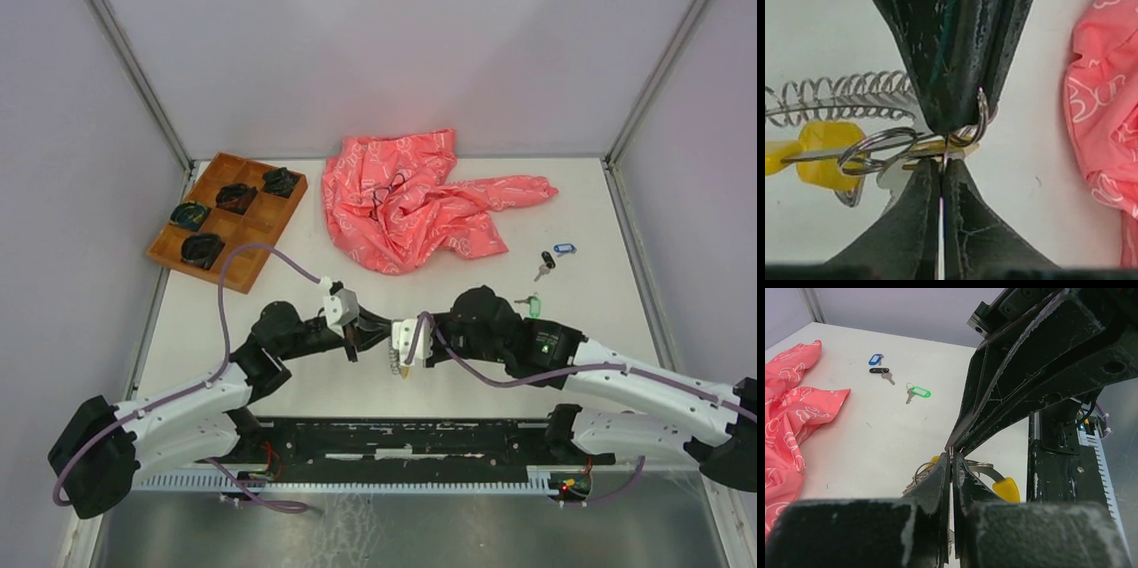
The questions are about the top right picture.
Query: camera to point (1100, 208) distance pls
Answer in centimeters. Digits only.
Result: 46
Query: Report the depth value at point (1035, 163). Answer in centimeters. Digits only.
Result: 42
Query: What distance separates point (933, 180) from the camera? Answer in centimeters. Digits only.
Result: 13
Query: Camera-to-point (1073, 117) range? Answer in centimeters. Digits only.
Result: 41
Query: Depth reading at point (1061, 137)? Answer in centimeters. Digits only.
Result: 43
